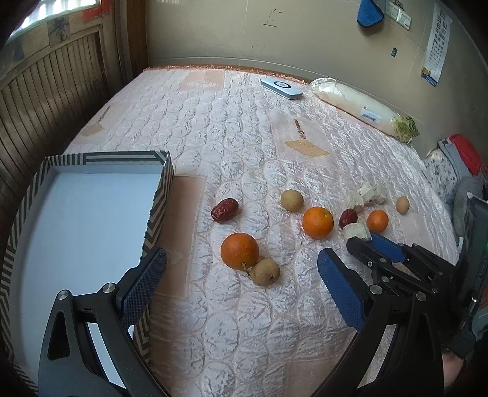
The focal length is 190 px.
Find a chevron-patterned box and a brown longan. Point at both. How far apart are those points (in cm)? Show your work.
Chevron-patterned box: at (159, 195), depth: about 16.1 cm
Brown longan: at (266, 272), depth: about 14.5 cm
Difference in the image plane: about 11.5 cm
Depth difference = 16.1 - 14.5 = 1.6 cm
Distance = sqrt(difference in the image plane^2 + depth difference^2) = sqrt(11.5^2 + 1.6^2) = 11.6 cm
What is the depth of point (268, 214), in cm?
20.1
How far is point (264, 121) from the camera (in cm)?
30.0
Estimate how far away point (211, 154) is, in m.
0.239
